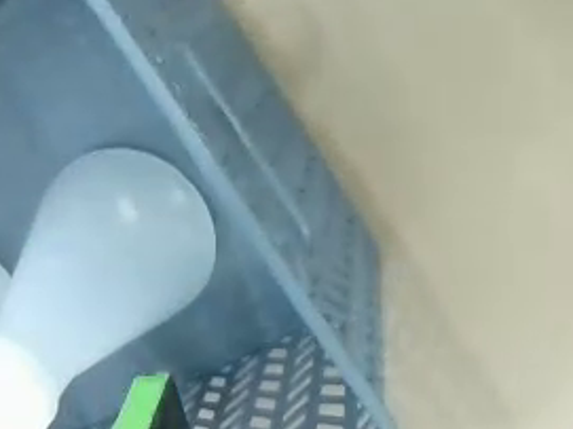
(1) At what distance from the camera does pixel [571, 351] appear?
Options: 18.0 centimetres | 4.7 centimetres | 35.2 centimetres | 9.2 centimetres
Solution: 35.2 centimetres
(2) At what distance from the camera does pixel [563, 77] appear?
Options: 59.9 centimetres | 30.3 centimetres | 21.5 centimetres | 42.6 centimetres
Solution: 30.3 centimetres
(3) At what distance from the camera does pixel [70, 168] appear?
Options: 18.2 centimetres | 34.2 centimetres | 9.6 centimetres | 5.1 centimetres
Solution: 34.2 centimetres
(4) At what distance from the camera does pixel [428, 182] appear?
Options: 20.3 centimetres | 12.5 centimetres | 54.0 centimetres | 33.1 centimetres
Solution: 33.1 centimetres
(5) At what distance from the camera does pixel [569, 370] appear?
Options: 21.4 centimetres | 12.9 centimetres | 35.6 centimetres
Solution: 35.6 centimetres
